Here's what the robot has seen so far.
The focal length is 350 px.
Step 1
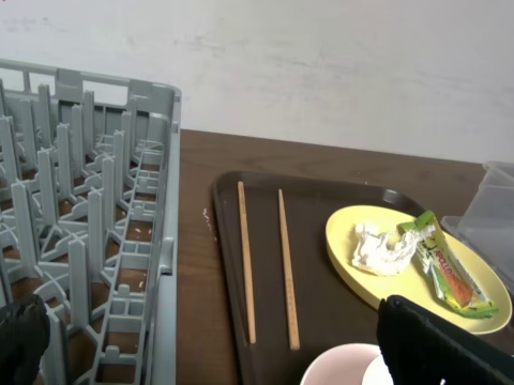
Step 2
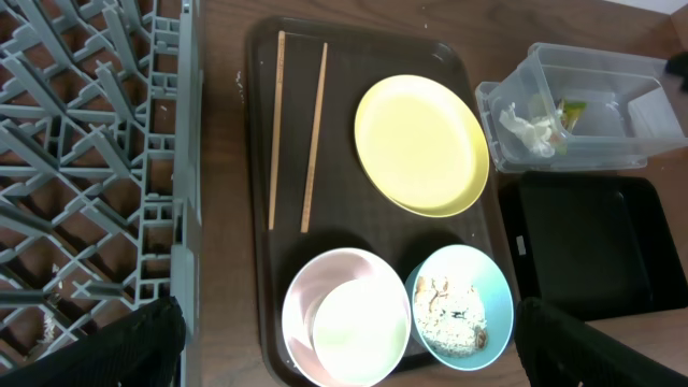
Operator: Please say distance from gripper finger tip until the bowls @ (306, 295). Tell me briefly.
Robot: Something like 230 millimetres.
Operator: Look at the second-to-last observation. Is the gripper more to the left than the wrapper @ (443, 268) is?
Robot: yes
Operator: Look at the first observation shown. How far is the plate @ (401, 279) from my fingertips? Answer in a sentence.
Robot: It's 335 millimetres.
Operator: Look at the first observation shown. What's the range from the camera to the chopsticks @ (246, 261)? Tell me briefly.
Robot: 344 millimetres.
